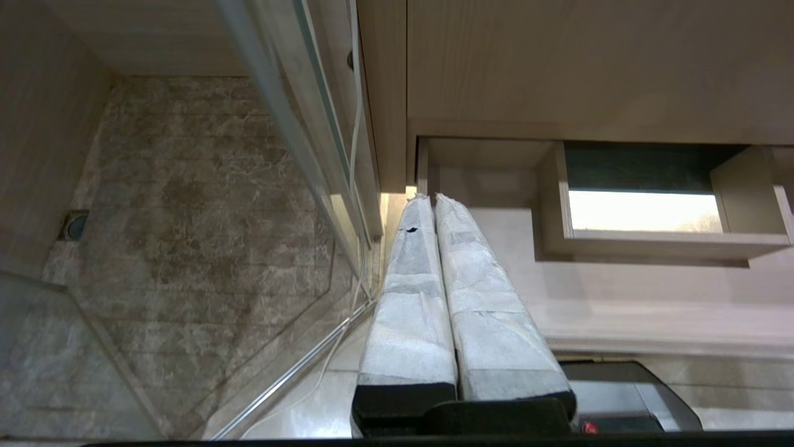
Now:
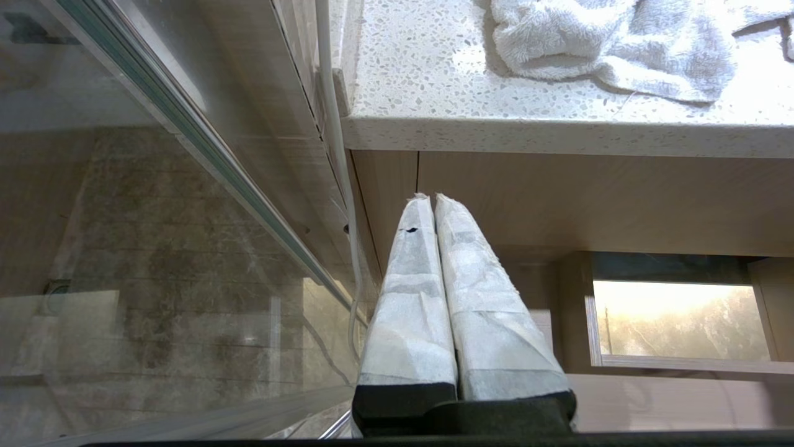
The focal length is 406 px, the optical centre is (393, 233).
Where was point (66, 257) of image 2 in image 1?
[85, 189]
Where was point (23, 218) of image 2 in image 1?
[48, 149]
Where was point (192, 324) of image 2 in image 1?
[202, 246]
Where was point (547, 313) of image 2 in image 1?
[528, 211]
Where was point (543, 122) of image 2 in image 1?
out of view
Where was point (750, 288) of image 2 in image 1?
[710, 194]
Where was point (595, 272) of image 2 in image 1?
[572, 182]
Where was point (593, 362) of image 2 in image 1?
[564, 235]
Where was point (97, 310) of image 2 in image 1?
[115, 234]
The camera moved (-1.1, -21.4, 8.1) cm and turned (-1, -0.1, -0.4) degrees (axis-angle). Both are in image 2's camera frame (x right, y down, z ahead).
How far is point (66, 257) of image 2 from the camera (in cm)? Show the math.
Same point in image 1: (85, 189)
Lens distortion: small
Corrected for the turn = (85, 189) rotated by (1, 0.1, 0.4) degrees = (86, 180)
Parallax in y = 180 - 257 = -77 px
Pixels from centre = 180 - 233 = -53 px
Depth = (focal length · move down - pixels from centre · move ahead) / parallax = (406 · (-21.4) - (-53) · 8.1) / (-77) = (-8688.4 - (-429.3)) / (-77) = -8259.1 / (-77) = 107.3 cm
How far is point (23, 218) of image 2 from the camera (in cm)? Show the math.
Same point in image 1: (48, 149)
Lens distortion: small
Corrected for the turn = (48, 149) rotated by (1, 0.1, 0.4) degrees = (49, 139)
Parallax in y = 139 - 218 = -79 px
Pixels from centre = 139 - 233 = -94 px
Depth = (focal length · move down - pixels from centre · move ahead) / parallax = (406 · (-21.4) - (-94) · 8.1) / (-79) = (-8688.4 - (-761.4)) / (-79) = -7927 / (-79) = 100.3 cm
